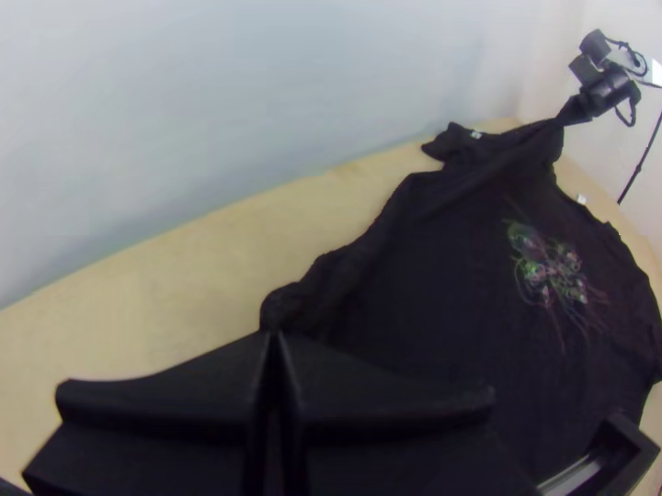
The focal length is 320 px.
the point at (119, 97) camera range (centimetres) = 23.0
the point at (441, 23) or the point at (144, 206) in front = point at (144, 206)
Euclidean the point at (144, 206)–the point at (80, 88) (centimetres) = 16.4
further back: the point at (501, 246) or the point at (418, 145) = point at (418, 145)
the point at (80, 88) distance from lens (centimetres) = 19.5
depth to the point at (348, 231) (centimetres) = 35.7
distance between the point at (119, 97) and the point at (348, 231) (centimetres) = 28.2
